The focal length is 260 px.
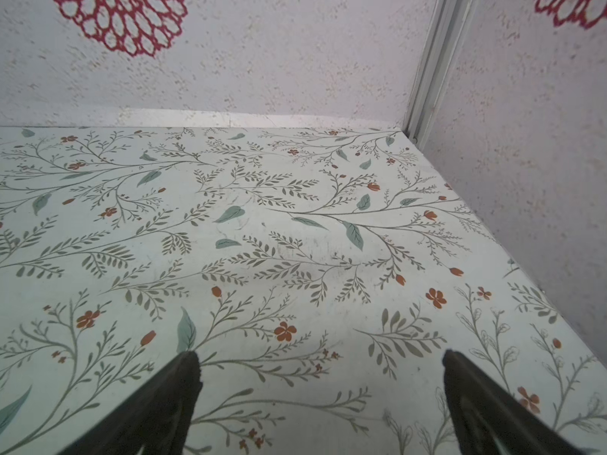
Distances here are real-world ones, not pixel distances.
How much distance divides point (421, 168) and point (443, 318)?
22.3cm

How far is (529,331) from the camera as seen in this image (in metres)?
0.190

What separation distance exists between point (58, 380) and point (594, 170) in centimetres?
44.5

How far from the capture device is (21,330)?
0.612 feet

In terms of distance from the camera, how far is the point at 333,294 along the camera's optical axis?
0.688ft

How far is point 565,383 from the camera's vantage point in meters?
0.165

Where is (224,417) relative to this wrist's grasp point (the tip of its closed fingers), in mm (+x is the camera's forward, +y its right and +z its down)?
(58, -51, 55)

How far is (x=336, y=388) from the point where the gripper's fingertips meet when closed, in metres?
0.084

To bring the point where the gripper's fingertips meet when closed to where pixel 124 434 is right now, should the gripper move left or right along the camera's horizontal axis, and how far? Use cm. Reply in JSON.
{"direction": "left", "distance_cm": 4.8}

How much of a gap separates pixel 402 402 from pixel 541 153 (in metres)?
0.292

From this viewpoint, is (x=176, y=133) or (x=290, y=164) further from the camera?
(x=176, y=133)

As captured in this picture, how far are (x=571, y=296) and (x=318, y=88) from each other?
0.431 metres

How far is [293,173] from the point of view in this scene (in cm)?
33.0

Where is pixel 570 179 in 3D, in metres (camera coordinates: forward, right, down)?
(0.237, 0.272, -0.046)

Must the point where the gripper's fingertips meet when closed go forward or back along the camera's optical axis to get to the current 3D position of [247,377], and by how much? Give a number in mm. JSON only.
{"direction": "forward", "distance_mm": 72}

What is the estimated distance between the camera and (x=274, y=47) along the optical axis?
1.286ft

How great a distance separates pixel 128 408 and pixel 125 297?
0.527ft

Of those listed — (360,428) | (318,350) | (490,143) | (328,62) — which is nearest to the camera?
(360,428)

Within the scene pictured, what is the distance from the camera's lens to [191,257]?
9.14 inches

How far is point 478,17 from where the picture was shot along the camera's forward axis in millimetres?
332

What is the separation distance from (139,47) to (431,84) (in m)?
0.458

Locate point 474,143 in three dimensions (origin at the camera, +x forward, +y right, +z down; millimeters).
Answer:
(356, 253, -116)

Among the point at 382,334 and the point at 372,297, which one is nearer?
the point at 382,334

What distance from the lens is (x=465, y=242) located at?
255mm

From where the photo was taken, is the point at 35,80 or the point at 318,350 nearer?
the point at 318,350

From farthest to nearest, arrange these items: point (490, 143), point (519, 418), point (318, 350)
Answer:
point (490, 143) > point (318, 350) > point (519, 418)

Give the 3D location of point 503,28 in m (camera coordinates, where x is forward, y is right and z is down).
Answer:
(0.298, 0.254, -0.236)
